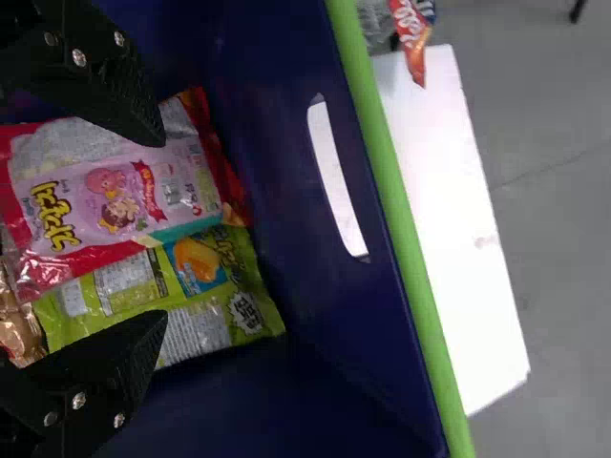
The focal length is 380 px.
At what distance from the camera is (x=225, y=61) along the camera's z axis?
363mm

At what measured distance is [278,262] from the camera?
0.414m

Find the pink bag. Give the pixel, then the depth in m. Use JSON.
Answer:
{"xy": [100, 196], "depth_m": 0.366}

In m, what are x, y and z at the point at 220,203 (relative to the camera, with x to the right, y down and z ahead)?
(-0.097, -0.025, 0.409)

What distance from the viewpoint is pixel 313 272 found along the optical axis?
1.098 feet

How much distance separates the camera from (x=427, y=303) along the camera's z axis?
21.6 cm

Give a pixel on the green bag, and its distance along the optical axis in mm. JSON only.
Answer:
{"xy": [205, 320], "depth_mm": 415}

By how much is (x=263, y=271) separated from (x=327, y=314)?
0.160 meters

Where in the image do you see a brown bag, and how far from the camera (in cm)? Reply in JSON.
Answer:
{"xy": [17, 329], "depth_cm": 37.4}

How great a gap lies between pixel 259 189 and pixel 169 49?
6.49 inches

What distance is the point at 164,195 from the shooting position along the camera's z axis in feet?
1.270

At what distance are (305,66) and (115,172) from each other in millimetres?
237

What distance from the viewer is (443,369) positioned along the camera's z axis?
223 mm

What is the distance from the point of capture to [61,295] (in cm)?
38.2

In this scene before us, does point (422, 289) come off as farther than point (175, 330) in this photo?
No

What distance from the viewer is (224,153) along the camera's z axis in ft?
1.493

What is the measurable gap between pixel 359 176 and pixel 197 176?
0.764 ft

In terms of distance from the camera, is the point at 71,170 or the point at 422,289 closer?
the point at 422,289

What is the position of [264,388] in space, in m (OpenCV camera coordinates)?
(-0.042, 0.154, 0.354)
